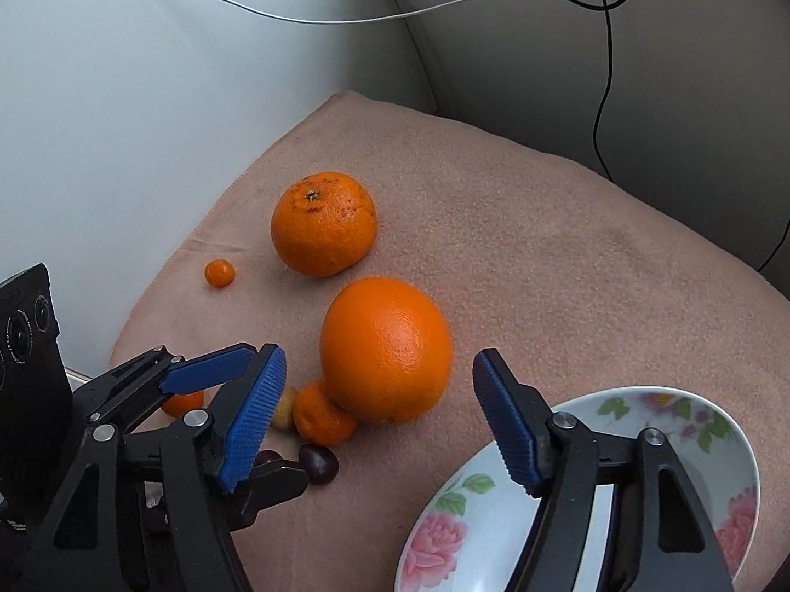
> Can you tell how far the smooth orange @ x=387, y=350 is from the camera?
13.6 centimetres
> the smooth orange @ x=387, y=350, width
6.1 centimetres
